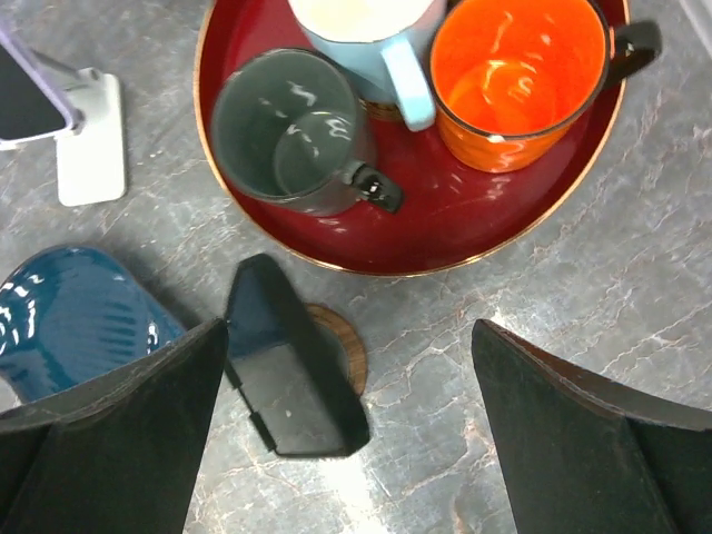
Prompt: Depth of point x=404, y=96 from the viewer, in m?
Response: roughly 0.219m

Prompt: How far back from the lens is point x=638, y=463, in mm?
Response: roughly 64mm

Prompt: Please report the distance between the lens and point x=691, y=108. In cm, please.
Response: roughly 28.5cm

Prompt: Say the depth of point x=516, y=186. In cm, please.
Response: roughly 29.8cm

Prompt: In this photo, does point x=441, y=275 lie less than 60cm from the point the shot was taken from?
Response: yes

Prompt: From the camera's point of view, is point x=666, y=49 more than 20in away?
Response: no

